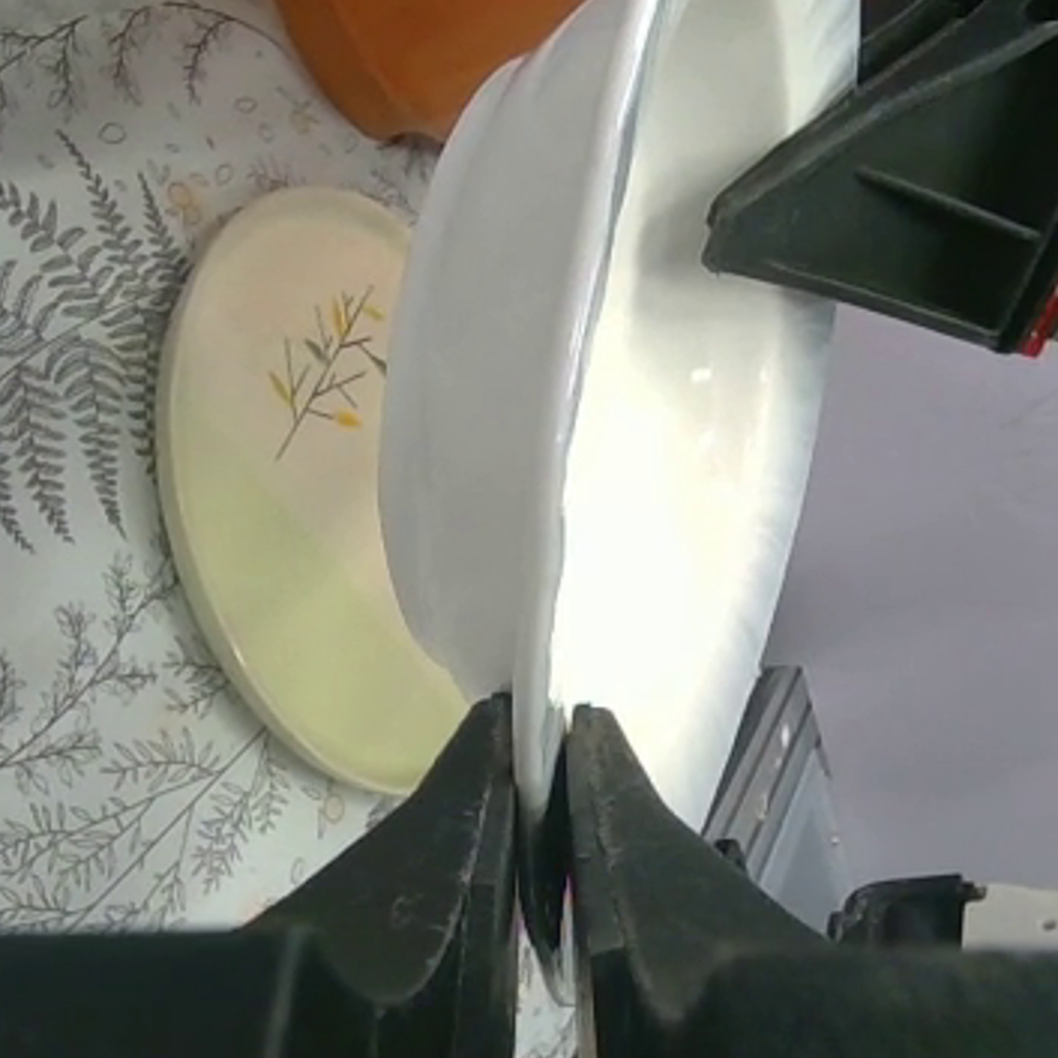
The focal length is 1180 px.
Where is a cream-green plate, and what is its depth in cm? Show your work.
Location: (283, 322)
Edge pixels: (262, 199), (336, 779)
Size in pixels = √((336 - 262)² + (779 - 199)²) = 585 px
Real size ≈ 18.7 cm
Depth = focal length · real size / size in pixels = 1180 · 18.7 / 585 = 37.7 cm
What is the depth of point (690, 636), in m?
0.227
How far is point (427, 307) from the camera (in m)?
0.153
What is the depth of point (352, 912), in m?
0.082
